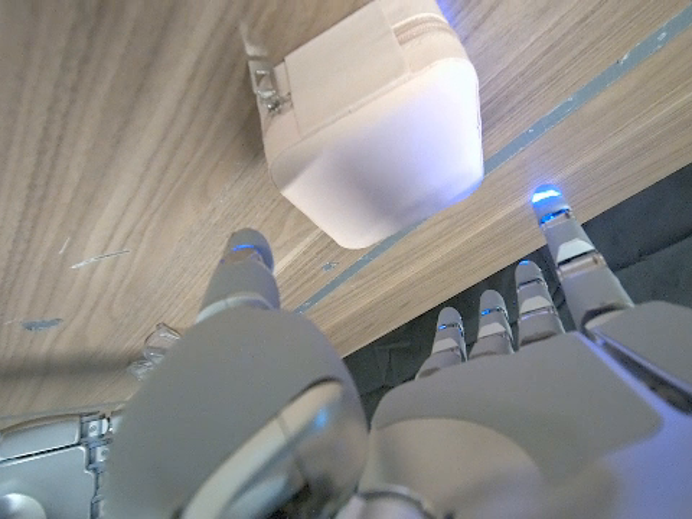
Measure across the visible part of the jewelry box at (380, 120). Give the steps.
Actual size: about 9.0 cm
Opposite edges: (266, 154), (479, 92)
Apparent size = sqrt((479 - 266)^2 + (154 - 92)^2) = 222 px
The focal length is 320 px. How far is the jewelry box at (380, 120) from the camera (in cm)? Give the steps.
Distance from the camera = focal length * actual size / apparent size = 320 * 9.0 / 222 = 13.0 cm
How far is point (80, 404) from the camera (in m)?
0.424
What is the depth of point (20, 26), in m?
0.109
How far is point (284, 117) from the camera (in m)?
0.132
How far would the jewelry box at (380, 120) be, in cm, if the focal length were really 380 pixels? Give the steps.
Distance from the camera = focal length * actual size / apparent size = 380 * 9.0 / 222 = 15.4 cm
